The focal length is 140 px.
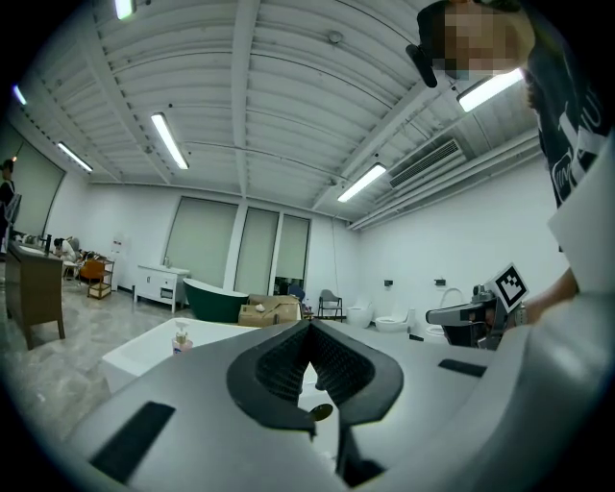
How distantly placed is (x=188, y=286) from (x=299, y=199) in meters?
3.104

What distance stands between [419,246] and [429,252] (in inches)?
9.42

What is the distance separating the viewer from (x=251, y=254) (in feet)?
10.947

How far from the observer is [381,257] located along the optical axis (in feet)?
11.010

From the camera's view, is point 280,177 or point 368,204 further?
point 368,204

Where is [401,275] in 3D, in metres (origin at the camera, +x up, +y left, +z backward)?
(-0.581, -1.960, -2.726)

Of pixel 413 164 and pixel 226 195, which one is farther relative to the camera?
pixel 226 195

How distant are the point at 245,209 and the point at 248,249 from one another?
38.39 inches

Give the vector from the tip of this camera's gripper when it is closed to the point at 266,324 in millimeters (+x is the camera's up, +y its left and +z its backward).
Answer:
(-929, 533, -1592)

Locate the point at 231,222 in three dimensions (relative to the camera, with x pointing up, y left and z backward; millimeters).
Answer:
(608, 1842, -3243)

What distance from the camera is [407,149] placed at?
1.685m

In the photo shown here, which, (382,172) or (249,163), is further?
(249,163)

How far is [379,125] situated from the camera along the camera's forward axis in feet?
4.588

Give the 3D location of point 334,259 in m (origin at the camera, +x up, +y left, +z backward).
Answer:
(-0.332, -0.734, -3.880)

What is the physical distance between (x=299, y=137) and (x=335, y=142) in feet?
1.788

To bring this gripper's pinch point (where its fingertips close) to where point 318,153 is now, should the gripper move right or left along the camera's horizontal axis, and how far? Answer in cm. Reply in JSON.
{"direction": "right", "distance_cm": 16.8}

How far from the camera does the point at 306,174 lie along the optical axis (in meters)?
2.668

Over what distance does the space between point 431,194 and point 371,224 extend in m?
1.760

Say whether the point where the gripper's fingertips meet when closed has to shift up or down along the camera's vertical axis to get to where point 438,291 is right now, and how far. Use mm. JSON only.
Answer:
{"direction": "down", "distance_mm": 685}

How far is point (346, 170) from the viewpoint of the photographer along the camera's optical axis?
2.171m

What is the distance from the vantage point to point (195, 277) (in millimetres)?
2769

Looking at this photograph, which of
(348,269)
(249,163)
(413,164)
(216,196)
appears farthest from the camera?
(348,269)

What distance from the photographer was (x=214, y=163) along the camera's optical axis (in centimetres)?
237.5

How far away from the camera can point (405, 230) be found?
2.793 m

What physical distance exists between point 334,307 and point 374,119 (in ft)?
11.709

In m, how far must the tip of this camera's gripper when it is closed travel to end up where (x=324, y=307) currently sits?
3.317

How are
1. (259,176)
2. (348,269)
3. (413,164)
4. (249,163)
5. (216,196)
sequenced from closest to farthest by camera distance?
(413,164), (249,163), (259,176), (216,196), (348,269)
